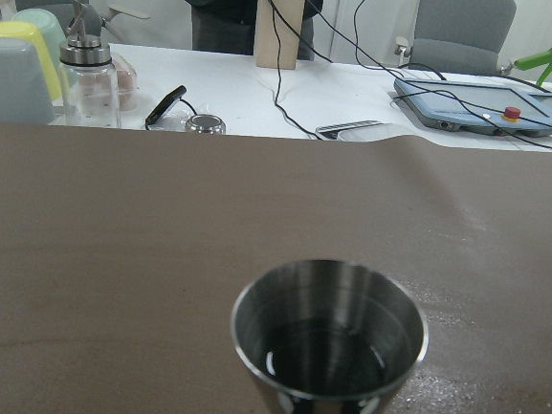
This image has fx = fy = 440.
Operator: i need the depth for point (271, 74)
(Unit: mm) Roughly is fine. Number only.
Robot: 1009
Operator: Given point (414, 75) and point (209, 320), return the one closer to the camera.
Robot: point (209, 320)
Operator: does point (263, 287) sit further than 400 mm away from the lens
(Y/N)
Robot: N
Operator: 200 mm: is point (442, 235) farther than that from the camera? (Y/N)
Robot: Y
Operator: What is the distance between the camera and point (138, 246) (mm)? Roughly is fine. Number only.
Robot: 317
